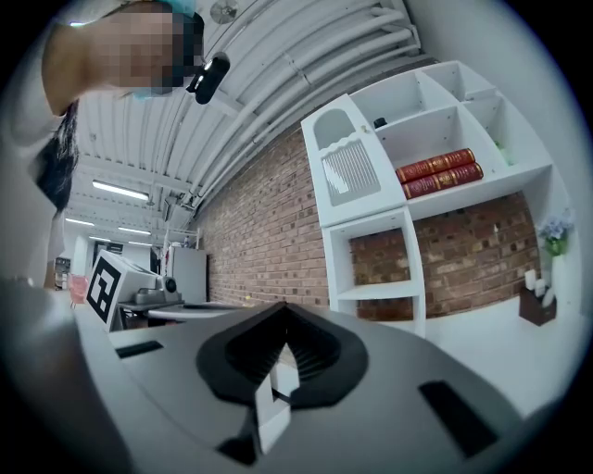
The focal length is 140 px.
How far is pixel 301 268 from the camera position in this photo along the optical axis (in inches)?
36.56

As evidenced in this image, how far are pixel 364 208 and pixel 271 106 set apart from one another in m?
1.29

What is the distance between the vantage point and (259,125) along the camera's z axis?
117.2 centimetres

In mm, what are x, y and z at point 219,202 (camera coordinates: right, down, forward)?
(-1139, -557, 2116)

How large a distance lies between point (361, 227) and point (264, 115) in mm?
1350

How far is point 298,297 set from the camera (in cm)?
90.7

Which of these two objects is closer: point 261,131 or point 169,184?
point 261,131

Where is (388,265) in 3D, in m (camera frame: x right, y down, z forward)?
(0.482, 0.140, 0.591)

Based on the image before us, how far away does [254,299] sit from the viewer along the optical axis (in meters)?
1.21

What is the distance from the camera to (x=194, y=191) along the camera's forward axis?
6.805ft

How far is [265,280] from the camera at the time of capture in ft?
3.76

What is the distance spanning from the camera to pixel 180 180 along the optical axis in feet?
7.21

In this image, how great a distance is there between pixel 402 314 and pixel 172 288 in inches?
32.56

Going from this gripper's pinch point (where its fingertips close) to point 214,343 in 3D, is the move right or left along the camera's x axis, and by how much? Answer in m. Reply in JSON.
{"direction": "left", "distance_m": 0.028}

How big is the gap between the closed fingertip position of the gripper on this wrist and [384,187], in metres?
0.46

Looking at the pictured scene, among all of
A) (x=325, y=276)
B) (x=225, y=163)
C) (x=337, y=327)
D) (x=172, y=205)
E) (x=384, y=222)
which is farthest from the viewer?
(x=172, y=205)

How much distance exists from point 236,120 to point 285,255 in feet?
4.43

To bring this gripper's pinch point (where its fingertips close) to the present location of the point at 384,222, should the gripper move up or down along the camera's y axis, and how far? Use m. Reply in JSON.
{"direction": "up", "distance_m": 0.102}

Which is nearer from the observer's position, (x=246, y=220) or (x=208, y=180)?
(x=246, y=220)

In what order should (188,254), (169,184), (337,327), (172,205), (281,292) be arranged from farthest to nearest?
(172,205) > (169,184) > (188,254) > (281,292) > (337,327)

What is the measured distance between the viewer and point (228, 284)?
155.8 cm

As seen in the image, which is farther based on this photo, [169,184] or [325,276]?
[169,184]

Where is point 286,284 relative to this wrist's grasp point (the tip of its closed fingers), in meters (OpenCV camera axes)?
(-0.011, 0.298, 0.884)

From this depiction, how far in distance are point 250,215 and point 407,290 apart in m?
1.38

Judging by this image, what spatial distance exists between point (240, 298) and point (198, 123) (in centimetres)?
216.3

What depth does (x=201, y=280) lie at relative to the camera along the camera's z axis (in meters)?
1.85

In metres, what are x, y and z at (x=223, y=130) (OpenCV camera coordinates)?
(-0.859, -1.389, 1.491)
